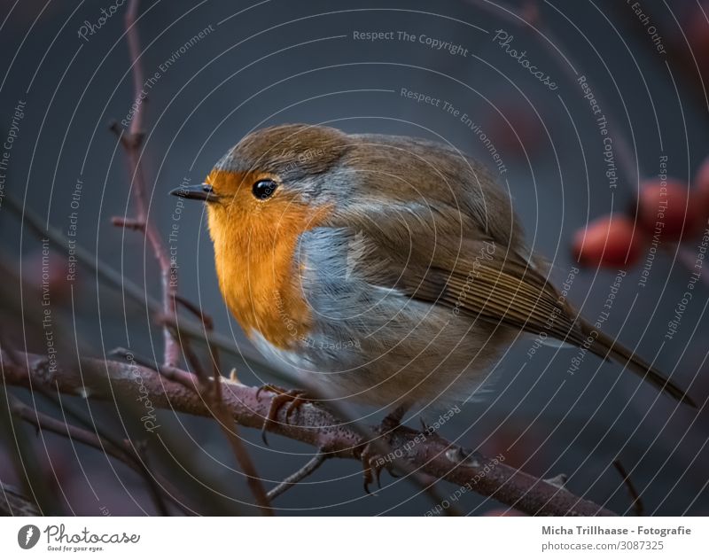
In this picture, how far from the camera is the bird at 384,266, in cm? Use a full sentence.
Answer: From the lens, the bird at 384,266 is about 29.8 centimetres away.
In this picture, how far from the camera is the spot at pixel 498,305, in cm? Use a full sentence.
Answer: From the lens, the spot at pixel 498,305 is about 30.6 centimetres away.
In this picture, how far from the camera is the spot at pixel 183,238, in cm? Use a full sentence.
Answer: From the lens, the spot at pixel 183,238 is about 28.4 centimetres away.
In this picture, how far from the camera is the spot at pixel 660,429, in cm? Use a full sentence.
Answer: From the lens, the spot at pixel 660,429 is about 29.9 centimetres away.
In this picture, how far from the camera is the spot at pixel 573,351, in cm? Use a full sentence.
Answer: From the lens, the spot at pixel 573,351 is about 30.0 centimetres away.
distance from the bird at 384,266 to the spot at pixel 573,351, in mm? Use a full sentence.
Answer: Measured point to point, the bird at 384,266 and the spot at pixel 573,351 are 50 millimetres apart.
